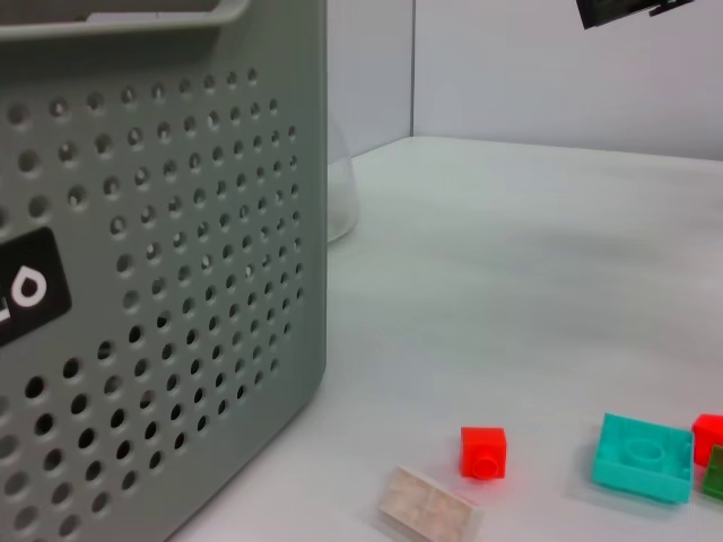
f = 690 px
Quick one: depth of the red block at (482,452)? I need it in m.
0.248 m

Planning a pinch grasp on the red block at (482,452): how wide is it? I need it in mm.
16 mm

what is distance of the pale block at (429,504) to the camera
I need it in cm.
22.5 cm

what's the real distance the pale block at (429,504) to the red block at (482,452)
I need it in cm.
3.4 cm

